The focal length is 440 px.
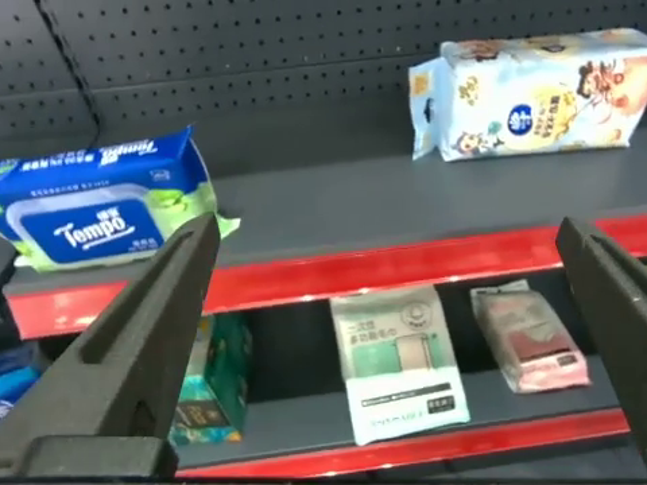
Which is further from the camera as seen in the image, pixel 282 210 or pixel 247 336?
pixel 247 336

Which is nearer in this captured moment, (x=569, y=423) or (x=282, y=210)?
(x=282, y=210)

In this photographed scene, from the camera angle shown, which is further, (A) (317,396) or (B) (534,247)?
(A) (317,396)

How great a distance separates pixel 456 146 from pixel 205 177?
9.82 inches

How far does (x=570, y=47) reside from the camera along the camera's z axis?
15.92 inches

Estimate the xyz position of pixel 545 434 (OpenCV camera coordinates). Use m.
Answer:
(0.344, 0.299, 0.658)

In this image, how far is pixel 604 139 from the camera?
1.427ft

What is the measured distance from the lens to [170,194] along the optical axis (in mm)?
357

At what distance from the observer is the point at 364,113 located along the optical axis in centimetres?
57.4

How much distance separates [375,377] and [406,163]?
34.1 centimetres

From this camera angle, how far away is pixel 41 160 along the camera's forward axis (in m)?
0.36

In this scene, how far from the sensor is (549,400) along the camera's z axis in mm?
668

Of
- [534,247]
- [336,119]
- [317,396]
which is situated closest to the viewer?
[534,247]

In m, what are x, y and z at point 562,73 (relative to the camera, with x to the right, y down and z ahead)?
(0.223, -0.158, 0.398)

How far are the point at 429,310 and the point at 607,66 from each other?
41.4cm

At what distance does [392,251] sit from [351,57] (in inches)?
12.70

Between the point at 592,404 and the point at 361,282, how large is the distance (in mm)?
517

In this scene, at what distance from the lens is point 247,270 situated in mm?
394

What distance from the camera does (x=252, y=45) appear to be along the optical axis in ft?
1.88

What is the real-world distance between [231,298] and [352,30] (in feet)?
1.24

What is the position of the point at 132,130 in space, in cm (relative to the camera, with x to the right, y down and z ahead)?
(-25.9, -15.3, 62.6)

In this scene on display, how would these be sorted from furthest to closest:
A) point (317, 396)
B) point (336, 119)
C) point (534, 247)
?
point (317, 396) > point (336, 119) > point (534, 247)

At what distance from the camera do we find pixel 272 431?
0.69 meters
